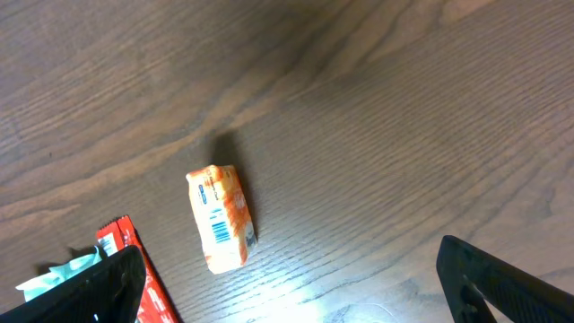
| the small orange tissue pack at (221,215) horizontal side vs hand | left |
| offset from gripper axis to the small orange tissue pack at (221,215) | 44 mm to the left / 49 mm down |
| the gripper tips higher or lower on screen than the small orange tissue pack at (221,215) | lower |
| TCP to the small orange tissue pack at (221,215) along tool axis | 97 mm |
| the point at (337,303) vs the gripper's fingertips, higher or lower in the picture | lower |
